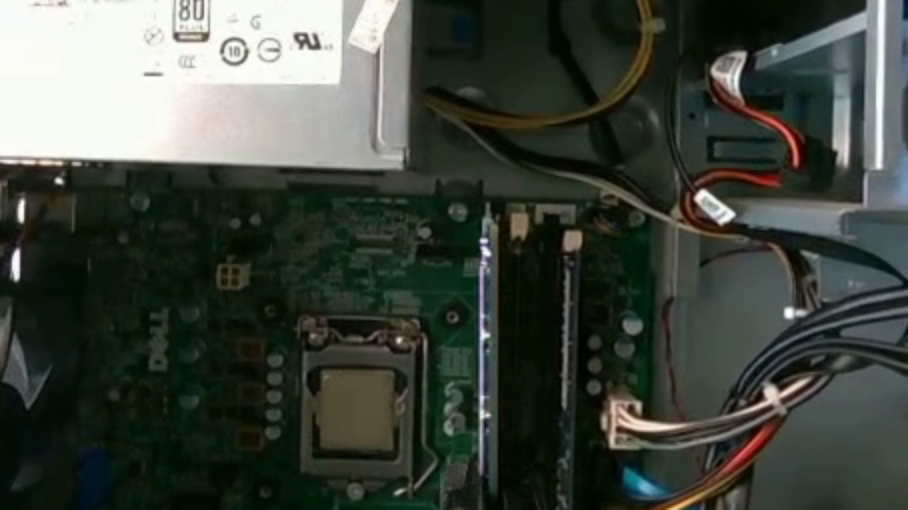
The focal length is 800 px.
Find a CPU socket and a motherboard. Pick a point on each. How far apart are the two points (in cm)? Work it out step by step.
CPU socket: pixel (361, 363), depth: about 32.0 cm
Motherboard: pixel (281, 391), depth: about 32.4 cm
Difference across the image: about 3.5 cm
Depth difference = 32.4 - 32.0 = 0.4 cm
Total distance = sqrt(difference across the image^2 + depth difference^2) = sqrt(3.5^2 + 0.4^2) = 3.5 cm
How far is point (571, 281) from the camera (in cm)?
30.9
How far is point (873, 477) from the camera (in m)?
0.35
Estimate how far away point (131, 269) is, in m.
0.33
